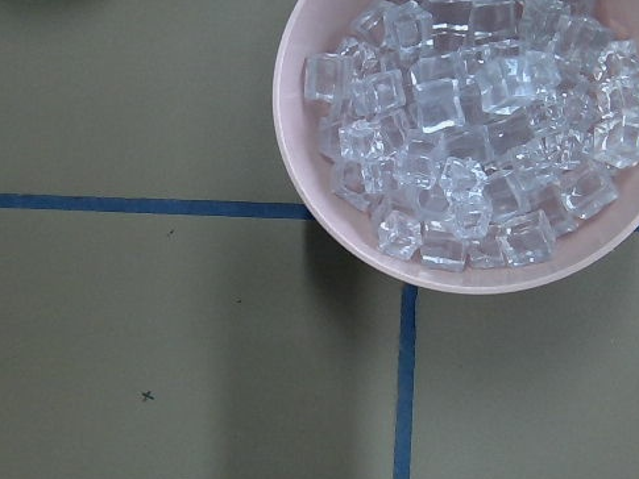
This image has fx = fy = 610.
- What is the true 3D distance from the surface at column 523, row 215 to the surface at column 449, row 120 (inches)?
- ~2.6 inches
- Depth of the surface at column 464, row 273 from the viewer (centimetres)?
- Estimated at 32.2 centimetres.
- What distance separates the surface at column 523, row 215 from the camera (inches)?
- I'd estimate 12.7 inches.
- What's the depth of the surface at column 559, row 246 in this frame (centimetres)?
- I'd estimate 31.6 centimetres.
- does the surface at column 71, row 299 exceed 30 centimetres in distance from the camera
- Yes
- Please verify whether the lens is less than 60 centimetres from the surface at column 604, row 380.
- Yes
